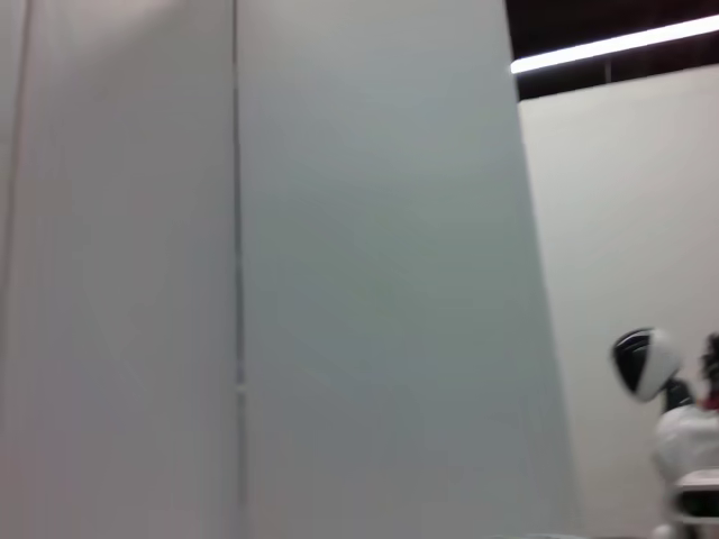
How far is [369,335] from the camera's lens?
2.765 feet

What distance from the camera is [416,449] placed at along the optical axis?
0.79 meters

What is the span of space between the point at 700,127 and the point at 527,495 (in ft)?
7.71

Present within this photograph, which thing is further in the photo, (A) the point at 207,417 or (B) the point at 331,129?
(B) the point at 331,129

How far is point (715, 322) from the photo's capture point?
2395 mm

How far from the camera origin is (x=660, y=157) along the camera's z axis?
8.649 ft

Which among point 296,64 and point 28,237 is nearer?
point 28,237

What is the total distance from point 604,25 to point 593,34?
2.91 inches

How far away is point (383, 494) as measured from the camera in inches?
31.08

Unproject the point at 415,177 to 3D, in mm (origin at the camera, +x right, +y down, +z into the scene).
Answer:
(81, -122, 880)

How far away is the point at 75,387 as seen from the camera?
58.6 cm

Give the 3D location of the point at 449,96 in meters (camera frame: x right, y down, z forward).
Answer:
(0.127, -0.231, 0.897)

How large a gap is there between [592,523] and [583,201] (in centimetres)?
117.5

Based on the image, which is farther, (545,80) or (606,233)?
(545,80)

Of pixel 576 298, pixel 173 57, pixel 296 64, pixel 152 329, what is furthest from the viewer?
pixel 576 298

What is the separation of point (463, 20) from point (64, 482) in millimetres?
730

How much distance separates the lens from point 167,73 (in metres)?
0.81

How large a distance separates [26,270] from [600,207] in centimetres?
242.7

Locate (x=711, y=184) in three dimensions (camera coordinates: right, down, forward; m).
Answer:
(1.324, -0.324, 2.549)

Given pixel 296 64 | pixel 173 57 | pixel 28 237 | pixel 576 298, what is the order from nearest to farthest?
1. pixel 28 237
2. pixel 173 57
3. pixel 296 64
4. pixel 576 298

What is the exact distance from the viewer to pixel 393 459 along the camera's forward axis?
796mm

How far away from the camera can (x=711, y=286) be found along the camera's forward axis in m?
2.44

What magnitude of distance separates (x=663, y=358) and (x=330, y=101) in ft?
4.42
